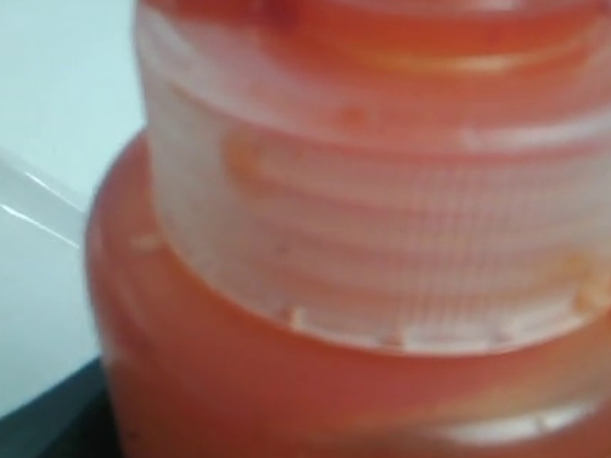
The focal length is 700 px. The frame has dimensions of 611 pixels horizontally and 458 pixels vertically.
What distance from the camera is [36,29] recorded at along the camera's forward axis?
1.425 feet

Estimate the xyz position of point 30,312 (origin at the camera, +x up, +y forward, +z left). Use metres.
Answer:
(-0.030, 0.263, 0.098)

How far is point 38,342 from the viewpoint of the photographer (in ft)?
0.828

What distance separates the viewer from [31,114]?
363mm

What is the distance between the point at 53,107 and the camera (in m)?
0.369

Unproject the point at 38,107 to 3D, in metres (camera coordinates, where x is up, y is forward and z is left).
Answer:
(0.062, 0.369, 0.135)

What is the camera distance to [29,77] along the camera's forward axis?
39.1cm

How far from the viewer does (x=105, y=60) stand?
0.406m

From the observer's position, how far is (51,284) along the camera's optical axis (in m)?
0.273

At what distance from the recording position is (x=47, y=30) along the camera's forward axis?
17.04 inches

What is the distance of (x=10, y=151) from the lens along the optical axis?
336mm

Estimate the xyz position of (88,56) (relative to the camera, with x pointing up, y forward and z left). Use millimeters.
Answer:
(99, 409, 123)
